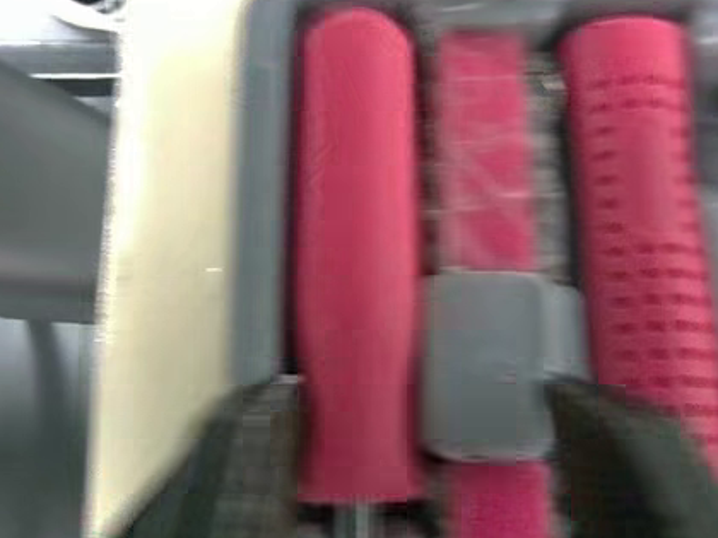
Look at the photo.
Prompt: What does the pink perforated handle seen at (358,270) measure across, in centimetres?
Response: 2 cm

